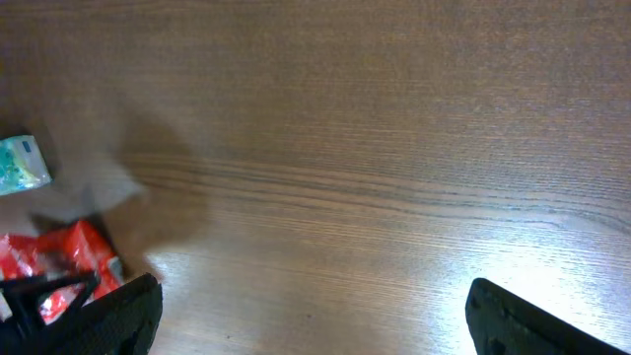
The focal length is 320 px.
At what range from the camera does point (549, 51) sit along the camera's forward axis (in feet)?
0.72

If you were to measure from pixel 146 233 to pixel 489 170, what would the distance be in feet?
1.10

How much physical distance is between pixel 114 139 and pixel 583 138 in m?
0.41

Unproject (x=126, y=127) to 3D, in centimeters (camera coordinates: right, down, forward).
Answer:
(-18.4, -4.8, 31.5)

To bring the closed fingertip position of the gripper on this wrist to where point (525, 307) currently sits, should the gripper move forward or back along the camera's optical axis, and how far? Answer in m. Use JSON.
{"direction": "back", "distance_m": 0.022}

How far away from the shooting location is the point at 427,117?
249 mm

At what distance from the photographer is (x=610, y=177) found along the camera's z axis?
9.07 inches

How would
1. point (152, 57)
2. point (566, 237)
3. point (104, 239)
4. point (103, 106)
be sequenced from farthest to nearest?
point (104, 239), point (103, 106), point (152, 57), point (566, 237)

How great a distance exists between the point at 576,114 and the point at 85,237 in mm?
461

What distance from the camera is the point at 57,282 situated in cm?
29.5

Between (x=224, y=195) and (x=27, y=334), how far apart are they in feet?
0.63

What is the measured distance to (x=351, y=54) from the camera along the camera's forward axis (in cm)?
25.1

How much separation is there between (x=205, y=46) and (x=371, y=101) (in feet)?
0.49

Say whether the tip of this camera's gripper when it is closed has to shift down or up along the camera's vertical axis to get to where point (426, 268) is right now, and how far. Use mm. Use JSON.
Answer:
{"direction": "down", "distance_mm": 46}

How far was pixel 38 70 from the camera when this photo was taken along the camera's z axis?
1.057 feet

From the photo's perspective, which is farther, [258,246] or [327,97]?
[258,246]

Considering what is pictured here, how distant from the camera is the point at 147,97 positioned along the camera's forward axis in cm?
30.1

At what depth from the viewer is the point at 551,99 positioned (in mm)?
227

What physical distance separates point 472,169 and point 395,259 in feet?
0.33

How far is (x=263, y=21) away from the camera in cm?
26.0

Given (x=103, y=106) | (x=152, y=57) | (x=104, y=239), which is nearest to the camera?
(x=152, y=57)

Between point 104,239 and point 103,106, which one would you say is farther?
point 104,239

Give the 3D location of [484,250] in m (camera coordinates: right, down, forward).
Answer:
(0.143, 0.062, 0.264)

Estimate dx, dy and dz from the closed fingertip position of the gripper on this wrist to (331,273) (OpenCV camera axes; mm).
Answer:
(18, 57, 207)

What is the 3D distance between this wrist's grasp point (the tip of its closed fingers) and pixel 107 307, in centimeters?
5.2

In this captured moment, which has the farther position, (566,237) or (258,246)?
(258,246)

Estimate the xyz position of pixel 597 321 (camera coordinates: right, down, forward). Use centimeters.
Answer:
(23.1, 11.8, 25.7)
